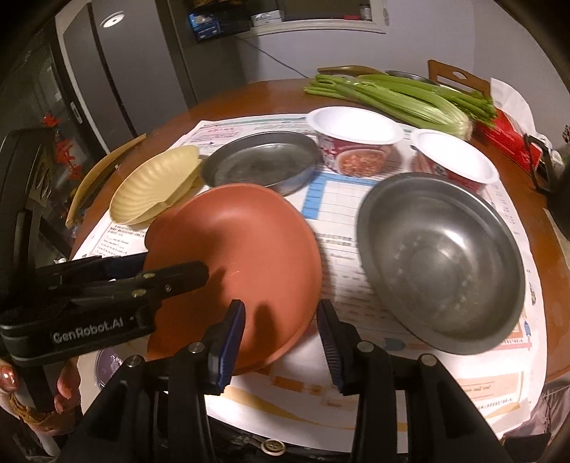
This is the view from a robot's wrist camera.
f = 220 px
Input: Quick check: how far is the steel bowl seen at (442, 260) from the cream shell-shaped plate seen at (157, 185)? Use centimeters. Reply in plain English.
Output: Straight-line distance, the steel bowl seen at (442, 260) to the cream shell-shaped plate seen at (157, 185): 34.6 centimetres.
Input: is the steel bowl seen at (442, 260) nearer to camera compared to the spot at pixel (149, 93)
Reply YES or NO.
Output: YES
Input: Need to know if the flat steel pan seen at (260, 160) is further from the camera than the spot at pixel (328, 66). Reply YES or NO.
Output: NO
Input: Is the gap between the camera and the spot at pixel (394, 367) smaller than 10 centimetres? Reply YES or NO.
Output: YES
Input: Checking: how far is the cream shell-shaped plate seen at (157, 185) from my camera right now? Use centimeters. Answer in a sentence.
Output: The photo places the cream shell-shaped plate seen at (157, 185) at a depth of 26.4 centimetres.
